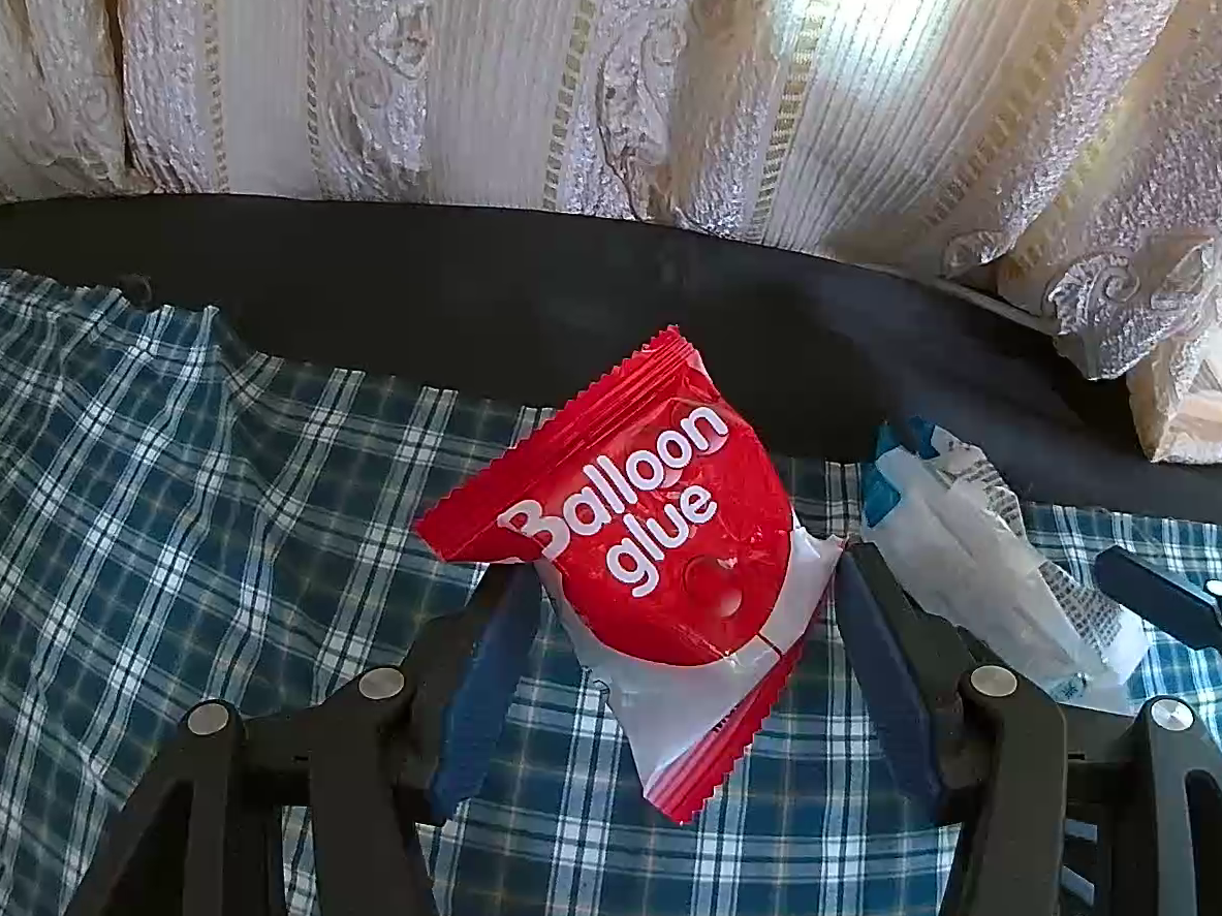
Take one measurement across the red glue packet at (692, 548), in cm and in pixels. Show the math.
Physical size ~ 5.0 cm
Opposite edges: (575, 650), (777, 476)
Size in pixels = sqrt((777 - 575)**2 + (650 - 476)**2) = 267 px
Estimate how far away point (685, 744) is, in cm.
9.9
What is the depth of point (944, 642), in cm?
8.6
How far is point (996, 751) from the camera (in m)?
0.060
